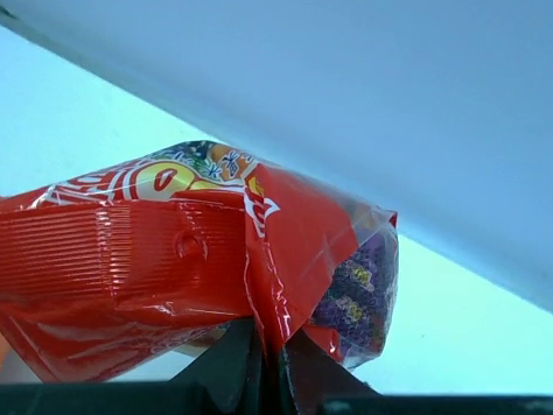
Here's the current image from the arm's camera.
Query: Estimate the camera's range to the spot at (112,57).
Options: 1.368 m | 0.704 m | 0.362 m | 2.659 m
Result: 0.704 m
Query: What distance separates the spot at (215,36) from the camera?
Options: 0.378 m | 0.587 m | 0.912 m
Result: 0.587 m
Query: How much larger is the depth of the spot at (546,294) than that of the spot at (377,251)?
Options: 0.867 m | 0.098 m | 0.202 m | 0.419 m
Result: 0.419 m
